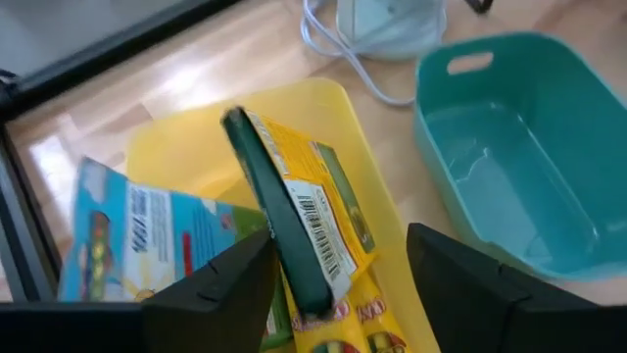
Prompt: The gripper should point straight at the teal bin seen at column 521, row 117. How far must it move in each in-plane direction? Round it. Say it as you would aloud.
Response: Right by fifteen centimetres / up by two centimetres.

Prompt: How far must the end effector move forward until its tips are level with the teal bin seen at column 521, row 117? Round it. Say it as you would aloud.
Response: Fifteen centimetres.

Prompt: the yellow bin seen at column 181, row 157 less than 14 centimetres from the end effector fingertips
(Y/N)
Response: N.

